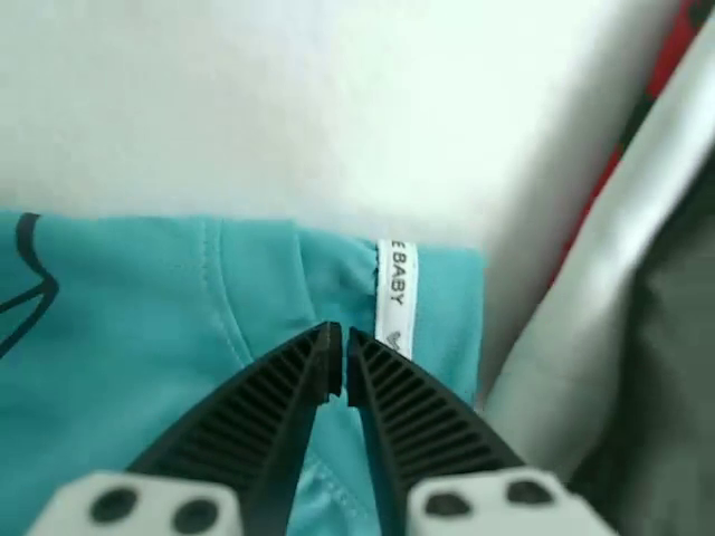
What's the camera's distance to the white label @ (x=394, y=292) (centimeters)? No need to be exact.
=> 13 cm
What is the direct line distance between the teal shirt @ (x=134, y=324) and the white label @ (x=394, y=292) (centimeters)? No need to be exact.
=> 7 cm
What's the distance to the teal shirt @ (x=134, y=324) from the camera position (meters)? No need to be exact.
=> 0.14 m
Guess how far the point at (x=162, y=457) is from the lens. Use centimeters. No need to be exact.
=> 8 cm
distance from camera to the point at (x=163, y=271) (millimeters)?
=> 135 mm
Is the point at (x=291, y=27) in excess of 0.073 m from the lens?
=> yep
